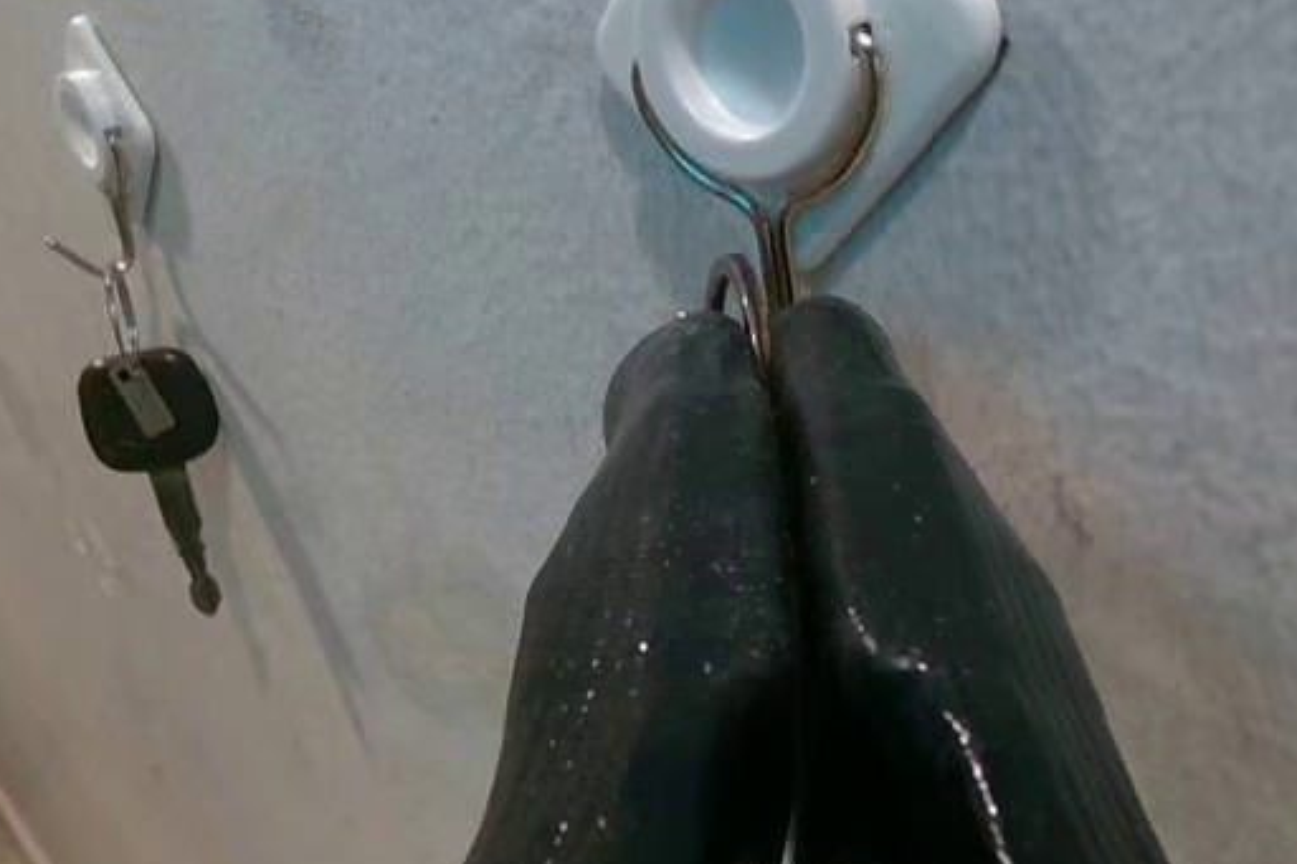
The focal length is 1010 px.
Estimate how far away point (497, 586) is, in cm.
21.0
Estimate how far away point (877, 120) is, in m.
0.108
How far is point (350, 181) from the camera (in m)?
0.198
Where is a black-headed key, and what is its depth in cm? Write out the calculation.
Location: (150, 421)
Edge pixels: (135, 356), (198, 609)
Size in the image = √((198 - 135)² + (609 - 356)²) = 261 px
Actual size ≈ 7.8 cm
Distance from the camera = focal length · actual size / size in the image = 1010 · 7.8 / 261 = 30.2 cm
